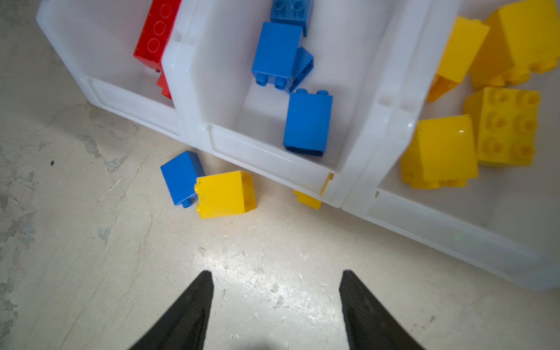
Input: Which way, rightward or leftward in the camera's view, must the yellow brick at 438,161 be slid to knock into the small yellow lego at 224,191?
Output: Leftward.
Input: If your gaze crosses the photo side to side and lands on the yellow brick at 438,161 earlier than the dark blue lego at 308,120, which edge is it heading toward, right or left?
Output: Left.
